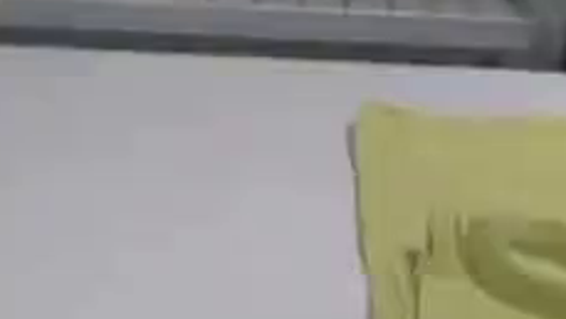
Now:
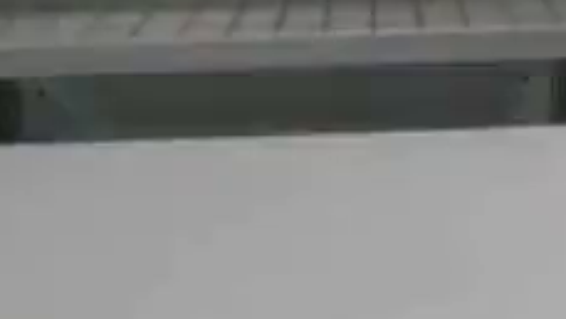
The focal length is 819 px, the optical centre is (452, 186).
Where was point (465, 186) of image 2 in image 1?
[361, 102]
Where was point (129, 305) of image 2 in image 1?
[26, 158]
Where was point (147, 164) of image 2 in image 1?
[58, 66]
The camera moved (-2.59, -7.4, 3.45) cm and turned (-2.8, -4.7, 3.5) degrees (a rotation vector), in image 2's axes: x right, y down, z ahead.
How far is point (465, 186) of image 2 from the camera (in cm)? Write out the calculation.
In image 1: (361, 102)
Lens distortion: small
With the camera's turn undone = (361, 102) rotated by (2.8, 4.7, -3.5) degrees = (422, 66)
Parallax in y = 66 − 186 = -120 px
Pixels from centre = 66 − 186 = -120 px
Depth = (focal length × move down − pixels from centre × move ahead) ÷ parallax = (819 × (-7.4) − (-120) × 3.45) ÷ (-120) = (-6060.6 − (-414)) ÷ (-120) = -5646.6 ÷ (-120) = 47.1 cm
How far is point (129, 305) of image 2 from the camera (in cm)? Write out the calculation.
In image 1: (26, 158)
Lens distortion: small
With the camera's turn undone = (26, 158) rotated by (2.8, 4.7, -3.5) degrees = (105, 143)
Parallax in y = 143 − 305 = -162 px
Pixels from centre = 143 − 186 = -43 px
Depth = (focal length × move down − pixels from centre × move ahead) ÷ parallax = (819 × (-7.4) − (-43) × 3.45) ÷ (-162) = (-6060.6 − (-148.35)) ÷ (-162) = -5912.25 ÷ (-162) = 36.5 cm
